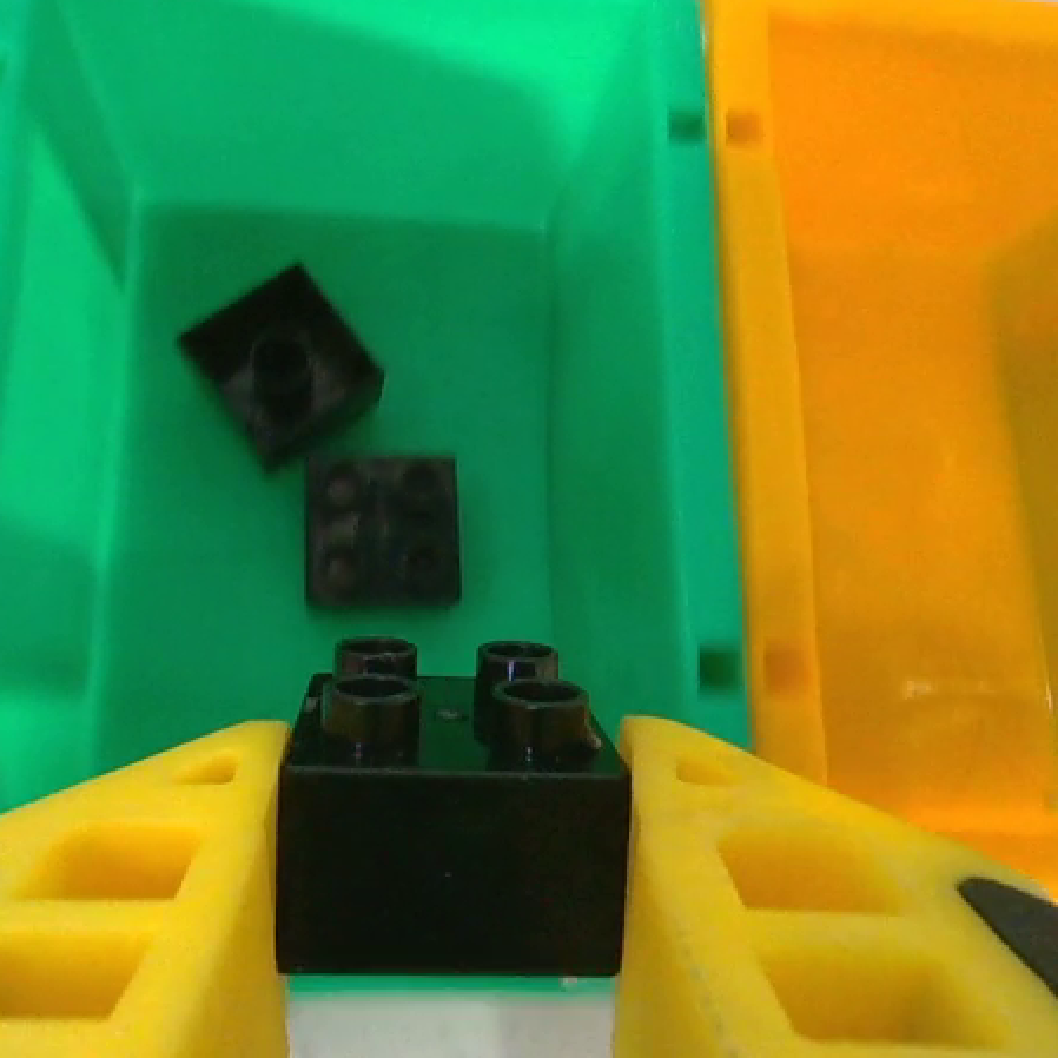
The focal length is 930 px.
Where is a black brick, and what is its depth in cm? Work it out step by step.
Location: (446, 865)
Endpoints: (276, 806), (630, 810)
Size in pixels = √((630 − 276)² + (810 − 806)²) = 354 px
Physical size ≈ 3.1 cm
Depth = focal length × physical size / size in pixels = 930 × 3.1 / 354 = 8.1 cm
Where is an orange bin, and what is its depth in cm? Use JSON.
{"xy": [941, 399], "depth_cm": 23.3}
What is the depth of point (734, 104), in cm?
15.4
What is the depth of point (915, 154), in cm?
20.6
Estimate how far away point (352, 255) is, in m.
0.221
